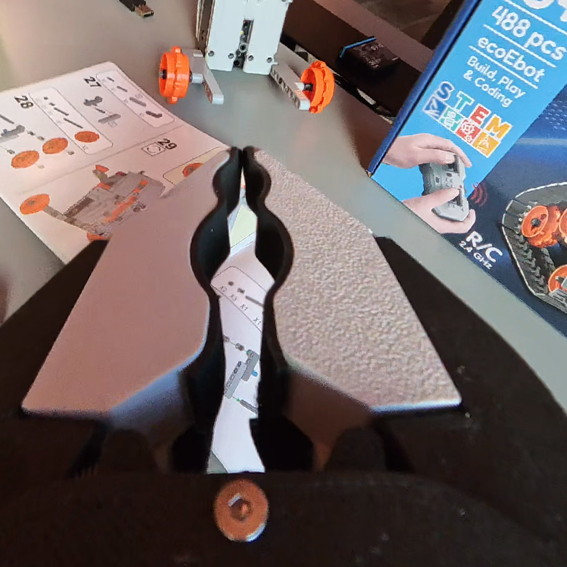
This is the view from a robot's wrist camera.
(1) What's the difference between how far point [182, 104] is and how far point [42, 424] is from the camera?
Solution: ~247 millimetres
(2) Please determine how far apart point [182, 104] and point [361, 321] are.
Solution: ~282 millimetres
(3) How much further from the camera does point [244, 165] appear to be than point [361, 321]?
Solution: ~42 millimetres
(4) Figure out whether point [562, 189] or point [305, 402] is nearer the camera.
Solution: point [305, 402]
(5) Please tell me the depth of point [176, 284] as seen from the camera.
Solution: ~85 millimetres
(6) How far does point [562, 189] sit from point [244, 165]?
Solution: ~206 millimetres
